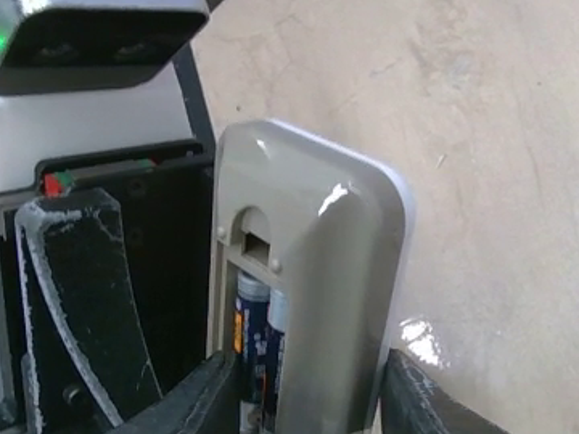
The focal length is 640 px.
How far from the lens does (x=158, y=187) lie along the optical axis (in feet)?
0.572

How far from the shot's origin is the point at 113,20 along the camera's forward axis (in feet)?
0.438

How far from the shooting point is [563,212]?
32.6 centimetres

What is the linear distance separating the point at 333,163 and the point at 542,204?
0.251 m

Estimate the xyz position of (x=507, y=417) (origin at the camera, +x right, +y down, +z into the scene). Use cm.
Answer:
(10.6, 9.7, 29.6)

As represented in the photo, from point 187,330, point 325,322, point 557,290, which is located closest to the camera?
point 325,322

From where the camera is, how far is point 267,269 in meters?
0.129

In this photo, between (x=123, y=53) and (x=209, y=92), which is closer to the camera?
(x=123, y=53)

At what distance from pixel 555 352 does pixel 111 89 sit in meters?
0.238

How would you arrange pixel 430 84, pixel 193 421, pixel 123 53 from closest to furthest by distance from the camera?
1. pixel 193 421
2. pixel 123 53
3. pixel 430 84

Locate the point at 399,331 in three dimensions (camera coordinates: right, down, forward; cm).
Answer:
(6.1, 6.4, 34.6)

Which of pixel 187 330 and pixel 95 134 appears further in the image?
pixel 187 330

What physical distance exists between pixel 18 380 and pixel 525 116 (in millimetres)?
297

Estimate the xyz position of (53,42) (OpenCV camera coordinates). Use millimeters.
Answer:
(-48, -35, 135)

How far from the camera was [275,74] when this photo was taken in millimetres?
490

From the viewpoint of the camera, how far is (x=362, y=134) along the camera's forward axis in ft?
1.380

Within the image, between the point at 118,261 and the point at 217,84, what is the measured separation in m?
0.385

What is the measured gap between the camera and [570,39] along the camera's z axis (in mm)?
368

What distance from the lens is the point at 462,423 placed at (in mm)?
92

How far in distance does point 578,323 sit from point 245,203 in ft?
0.763

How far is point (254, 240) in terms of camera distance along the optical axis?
0.136 metres

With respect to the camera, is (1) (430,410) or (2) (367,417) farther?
(2) (367,417)
